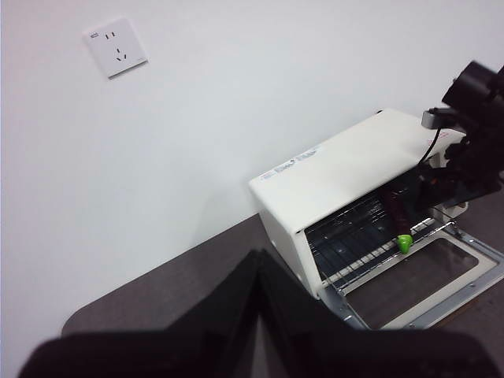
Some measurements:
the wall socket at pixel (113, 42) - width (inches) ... 3
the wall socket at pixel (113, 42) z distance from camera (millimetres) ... 691
